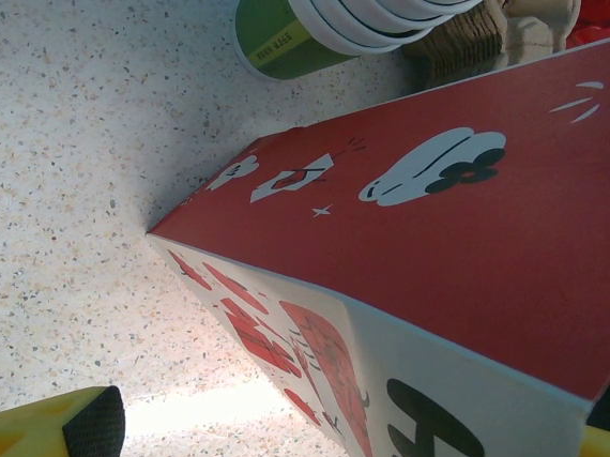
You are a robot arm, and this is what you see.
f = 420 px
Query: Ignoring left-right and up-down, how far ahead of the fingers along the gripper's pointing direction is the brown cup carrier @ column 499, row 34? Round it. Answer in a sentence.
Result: Only counting the approach direction, the brown cup carrier @ column 499, row 34 is forward of the fingertip plane by 25 cm.
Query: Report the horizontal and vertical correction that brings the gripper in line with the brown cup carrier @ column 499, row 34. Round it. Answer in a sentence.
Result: Lining the jaws up with the brown cup carrier @ column 499, row 34 requires a translation of 15 cm right and 8 cm up.
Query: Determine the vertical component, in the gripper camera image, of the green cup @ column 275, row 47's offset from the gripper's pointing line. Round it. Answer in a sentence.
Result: From the hand camera's perspective, the green cup @ column 275, row 47 is offset from the gripper centerline by 7 cm up.
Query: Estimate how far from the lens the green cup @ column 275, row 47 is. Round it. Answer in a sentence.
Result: The camera sees the green cup @ column 275, row 47 at a depth of 25 cm.
